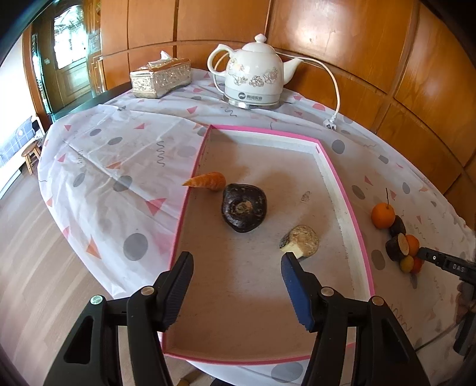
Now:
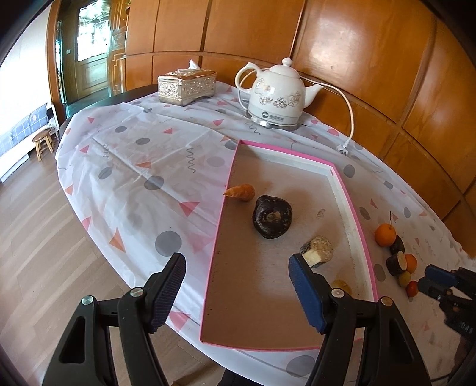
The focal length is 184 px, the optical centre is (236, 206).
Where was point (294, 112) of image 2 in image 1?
[273, 89]
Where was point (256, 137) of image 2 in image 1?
[232, 120]
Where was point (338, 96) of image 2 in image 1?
[320, 68]
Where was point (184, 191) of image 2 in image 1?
[151, 189]
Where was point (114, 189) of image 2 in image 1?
[86, 195]
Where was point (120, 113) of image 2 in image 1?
[96, 116]
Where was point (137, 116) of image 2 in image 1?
[111, 116]
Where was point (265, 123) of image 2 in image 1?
[244, 105]
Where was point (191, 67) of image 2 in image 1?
[163, 58]
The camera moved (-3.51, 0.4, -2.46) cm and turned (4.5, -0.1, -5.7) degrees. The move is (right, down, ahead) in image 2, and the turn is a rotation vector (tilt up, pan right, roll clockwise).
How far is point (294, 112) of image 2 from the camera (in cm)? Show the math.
Same point in image 1: (273, 89)
Lens distortion: too large to triangulate
Depth by eye ≈ 40.7 cm
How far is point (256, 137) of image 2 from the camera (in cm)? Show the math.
Same point in image 1: (232, 120)
Lens distortion: too large to triangulate
Depth by eye ≈ 36.9 cm
